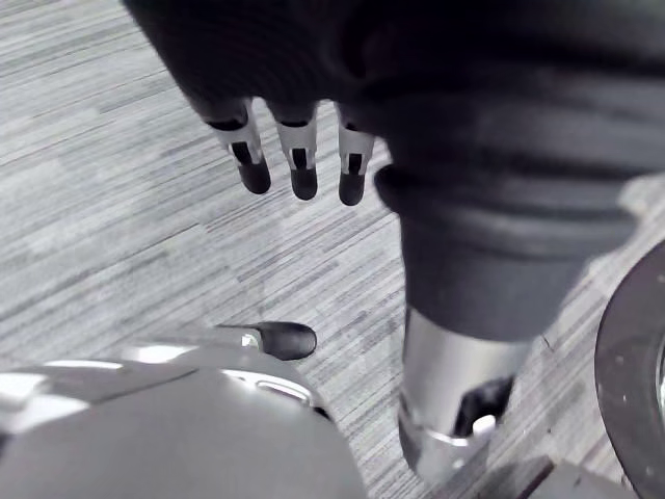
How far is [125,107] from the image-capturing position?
0.563 meters

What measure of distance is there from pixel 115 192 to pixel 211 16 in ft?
1.952

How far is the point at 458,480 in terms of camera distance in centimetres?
55.3

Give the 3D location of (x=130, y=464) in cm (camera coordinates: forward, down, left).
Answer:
(13.5, 8.7, 9.0)

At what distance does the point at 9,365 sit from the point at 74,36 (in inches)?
22.74

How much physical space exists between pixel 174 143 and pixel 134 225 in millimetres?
162

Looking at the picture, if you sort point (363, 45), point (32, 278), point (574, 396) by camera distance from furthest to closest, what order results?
point (574, 396), point (32, 278), point (363, 45)

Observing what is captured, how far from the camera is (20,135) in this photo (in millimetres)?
517

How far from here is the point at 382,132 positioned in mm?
64

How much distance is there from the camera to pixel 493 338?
77 mm

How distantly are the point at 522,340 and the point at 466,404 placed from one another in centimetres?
2.8

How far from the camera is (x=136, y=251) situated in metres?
0.517

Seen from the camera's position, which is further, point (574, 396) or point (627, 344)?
point (574, 396)

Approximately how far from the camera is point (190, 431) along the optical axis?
16.2 cm

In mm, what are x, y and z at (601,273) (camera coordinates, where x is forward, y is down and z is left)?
(717, 31, -596)

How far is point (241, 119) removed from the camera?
0.112m

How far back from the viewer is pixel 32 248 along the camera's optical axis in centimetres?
48.8

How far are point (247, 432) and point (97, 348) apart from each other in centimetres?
42.7

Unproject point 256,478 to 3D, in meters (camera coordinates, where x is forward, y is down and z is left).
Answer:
(0.158, 0.109, 0.042)

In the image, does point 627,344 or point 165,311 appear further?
point 165,311

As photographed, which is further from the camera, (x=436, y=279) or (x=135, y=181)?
(x=135, y=181)

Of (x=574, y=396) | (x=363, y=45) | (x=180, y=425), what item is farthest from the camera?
(x=574, y=396)

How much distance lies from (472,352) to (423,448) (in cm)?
5.3
